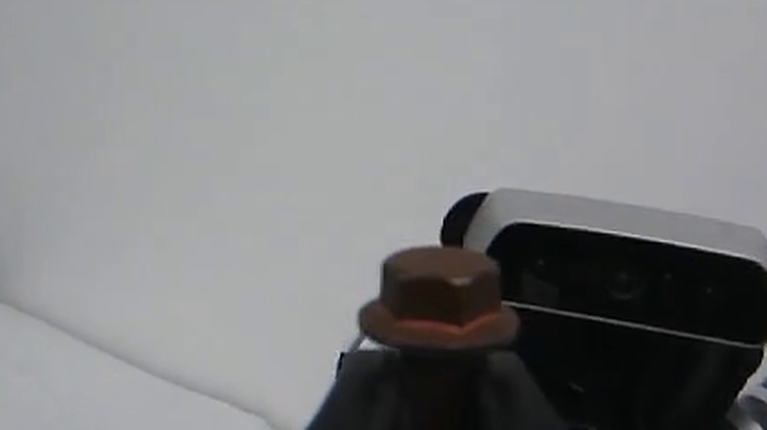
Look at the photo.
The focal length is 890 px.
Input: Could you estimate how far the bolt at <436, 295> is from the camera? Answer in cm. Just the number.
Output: 10.5
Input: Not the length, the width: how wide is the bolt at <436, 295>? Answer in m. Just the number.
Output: 0.016
